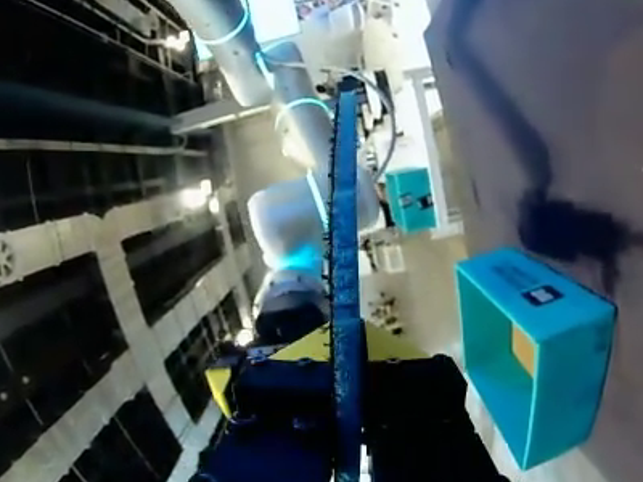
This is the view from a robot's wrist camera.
camera to pixel (503,331) longer than camera to pixel (148,298)? Yes or no?
no

Give the depth of pixel (410,37) relative to the camera. [meters]
approx. 2.81 m

Camera-to-pixel (153,338) range? [meters]
approx. 5.43 m

How far off is pixel (147,314) from whoever took this picture? [meters]
approx. 5.37 m

